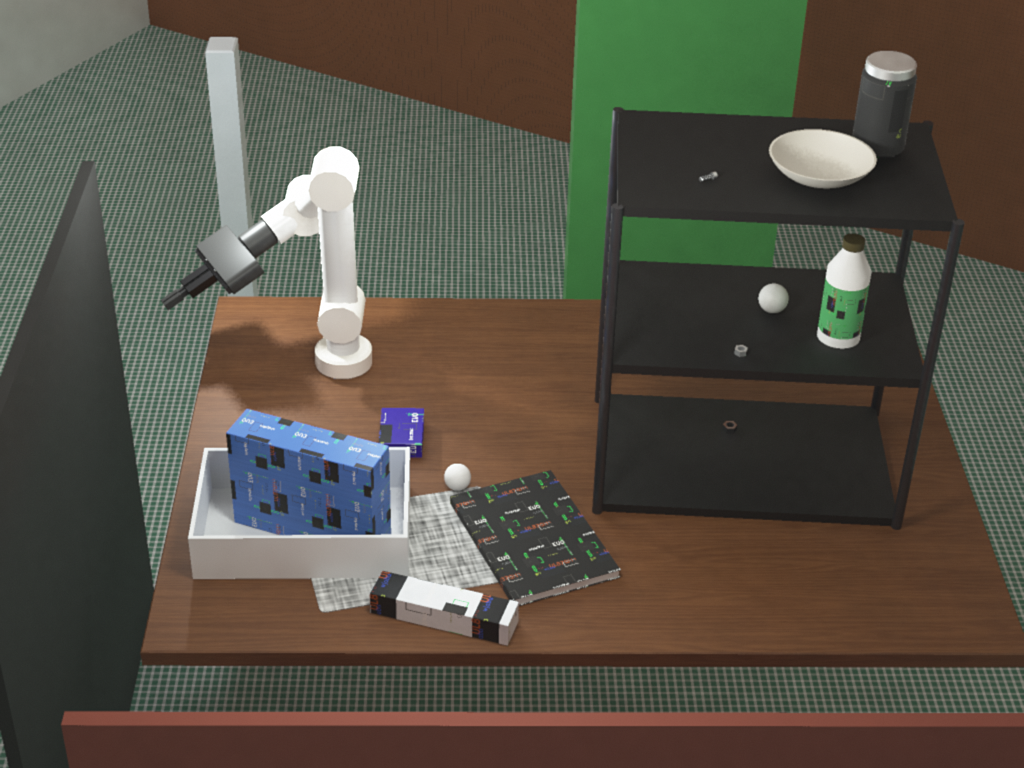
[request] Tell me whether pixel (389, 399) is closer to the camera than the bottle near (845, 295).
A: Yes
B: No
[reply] B: No
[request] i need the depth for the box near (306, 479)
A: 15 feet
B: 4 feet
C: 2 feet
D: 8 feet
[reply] D: 8 feet
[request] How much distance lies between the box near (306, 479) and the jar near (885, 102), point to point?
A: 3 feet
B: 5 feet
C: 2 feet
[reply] A: 3 feet
